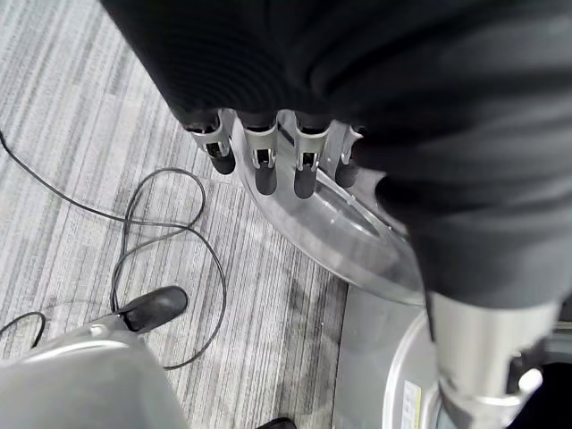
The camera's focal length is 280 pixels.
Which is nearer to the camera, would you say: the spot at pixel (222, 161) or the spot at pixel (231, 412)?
the spot at pixel (222, 161)
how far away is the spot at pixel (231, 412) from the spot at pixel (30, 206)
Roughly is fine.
about 51 cm
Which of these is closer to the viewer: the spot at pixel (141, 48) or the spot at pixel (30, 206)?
the spot at pixel (141, 48)
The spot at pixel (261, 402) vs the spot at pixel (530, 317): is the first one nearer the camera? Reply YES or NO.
NO
